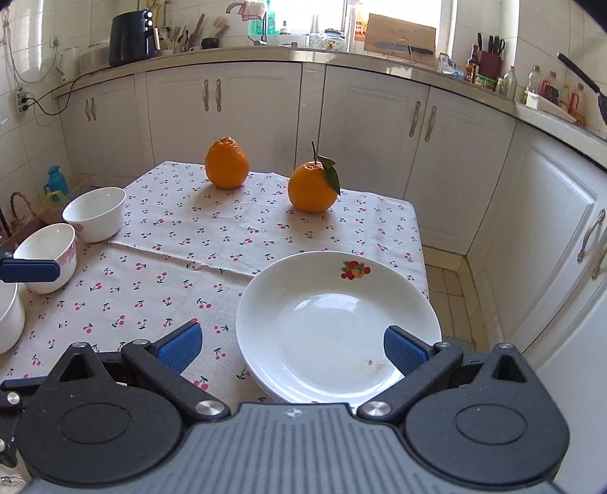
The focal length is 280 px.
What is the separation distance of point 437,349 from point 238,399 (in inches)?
7.08

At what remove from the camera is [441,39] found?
3.151ft

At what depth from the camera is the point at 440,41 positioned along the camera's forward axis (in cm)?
96.8

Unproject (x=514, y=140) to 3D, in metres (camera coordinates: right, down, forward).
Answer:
(0.827, -0.453, 0.747)

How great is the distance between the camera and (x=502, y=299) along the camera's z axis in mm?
754

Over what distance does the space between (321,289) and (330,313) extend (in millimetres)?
28

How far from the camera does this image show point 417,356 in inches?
3.93

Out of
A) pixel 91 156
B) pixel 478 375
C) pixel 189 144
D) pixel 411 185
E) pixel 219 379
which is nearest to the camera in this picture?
pixel 478 375

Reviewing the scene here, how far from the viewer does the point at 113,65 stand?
947mm

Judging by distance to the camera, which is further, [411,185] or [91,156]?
[91,156]

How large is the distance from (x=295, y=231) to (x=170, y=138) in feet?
3.60

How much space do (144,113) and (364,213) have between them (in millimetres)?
1234

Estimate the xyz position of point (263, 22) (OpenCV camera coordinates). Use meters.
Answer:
(-0.153, -1.180, 1.030)

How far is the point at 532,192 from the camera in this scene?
2.104 feet

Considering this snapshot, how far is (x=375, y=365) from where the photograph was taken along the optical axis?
241 mm

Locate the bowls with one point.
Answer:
(95, 213)

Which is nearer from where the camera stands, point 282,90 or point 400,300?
point 400,300

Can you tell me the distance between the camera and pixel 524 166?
691mm
